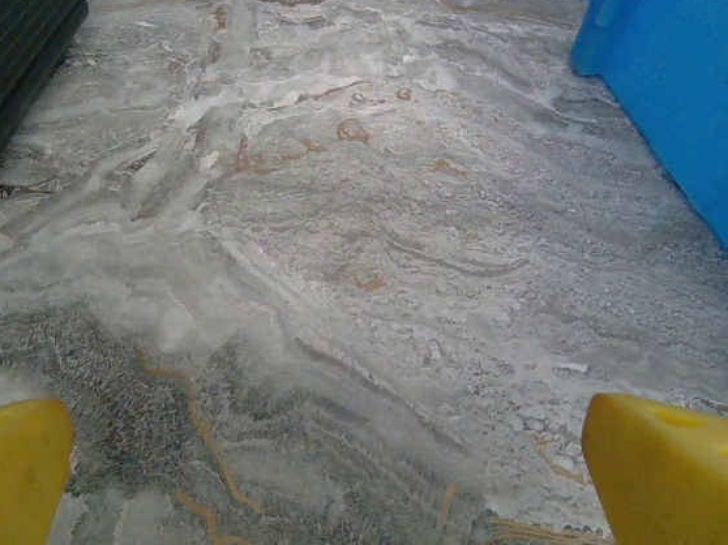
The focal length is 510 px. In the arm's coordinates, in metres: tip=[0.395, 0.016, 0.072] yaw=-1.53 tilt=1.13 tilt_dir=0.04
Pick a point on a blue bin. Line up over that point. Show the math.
Blue bin: pixel (654, 33)
Going straight down, the gripper lands at: (326, 494)
Offset right in the image: about 0.127 m
Offset up in the image: about 0.150 m
Image right, in the arm's axes = (cos(yaw), sin(yaw)) = (cos(-1.53), sin(-1.53)) = (0.041, -0.999)
Image up, in the arm's axes = (-sin(yaw), cos(yaw)) = (0.999, 0.041)
Move = offset right * image right + offset up * image up = 0.127 * (0.041, -0.999) + 0.150 * (0.999, 0.041) = (0.155, -0.121) m
New position = tip + move = (0.395, 0.016) + (0.155, -0.121) = (0.550, -0.105) m
Distance to move = sqrt(0.155^2 + (-0.121)^2) = 0.197 m
Lined up to begin with (within 0.02 m)? 0.197 >= 0.02, so no
